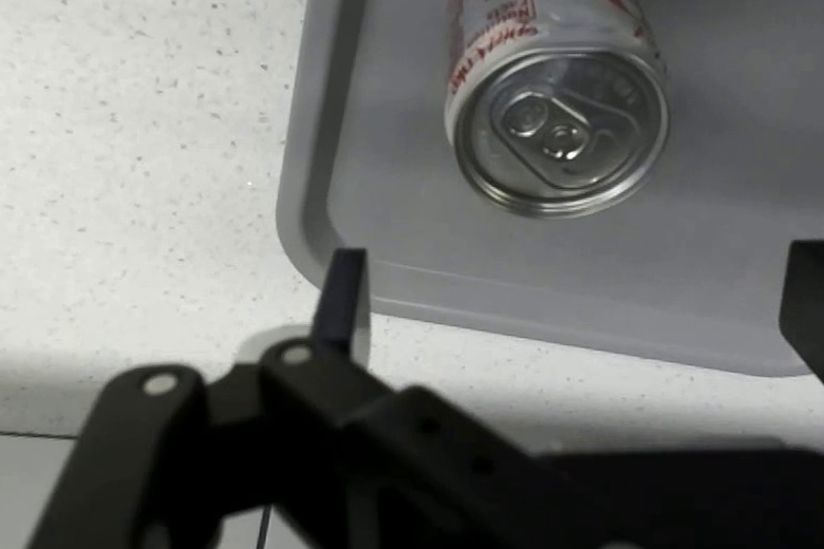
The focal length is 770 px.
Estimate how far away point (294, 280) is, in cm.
37.8
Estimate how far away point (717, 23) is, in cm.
28.3
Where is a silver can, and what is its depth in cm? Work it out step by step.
Pixel: (558, 100)
Edge pixels: (449, 52), (657, 52)
Size in pixels = 657 - 449 = 208 px
Physical size ≈ 5.1 cm
Distance = focal length × physical size / size in pixels = 770 × 5.1 / 208 = 18.9 cm
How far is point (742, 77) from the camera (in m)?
0.297
